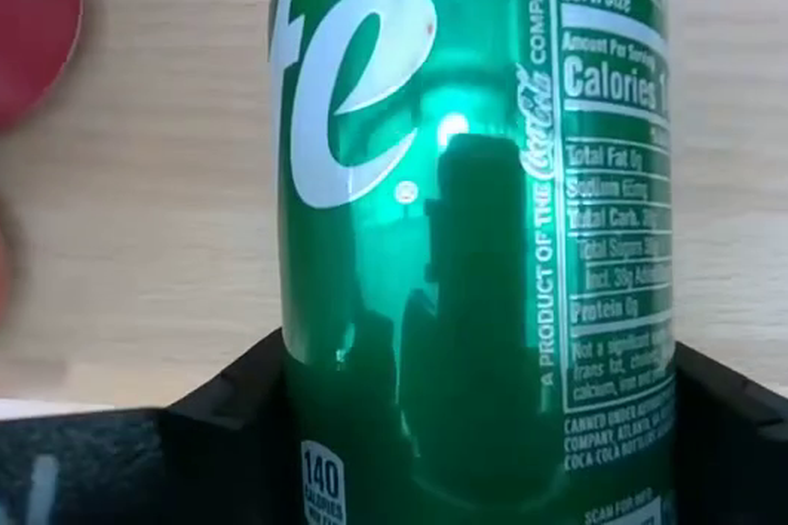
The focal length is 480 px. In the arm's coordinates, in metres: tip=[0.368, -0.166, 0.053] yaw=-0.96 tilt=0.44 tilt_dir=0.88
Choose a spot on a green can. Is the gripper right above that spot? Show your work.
Green can: at (466, 245)
Where the gripper would land: (472, 341)
Error right in the image: about 0.001 m
Error up in the image: about 0.017 m
Image right, in the arm's axes = (cos(yaw), sin(yaw)) = (cos(-0.96), sin(-0.96)) = (0.574, -0.819)
Image up, in the arm's axes = (-sin(yaw), cos(yaw)) = (0.819, 0.574)
Move = error right * image right + error up * image up = 0.001 * (0.574, -0.819) + 0.017 * (0.819, 0.574) = (0.014, 0.009) m
Target = tip + move = (0.368, -0.166) + (0.014, 0.009) = (0.382, -0.157) m
Distance to move = sqrt(0.014^2 + 0.009^2) = 0.017 m
Lined up (within 0.02 m)? 0.017 < 0.02, so yes
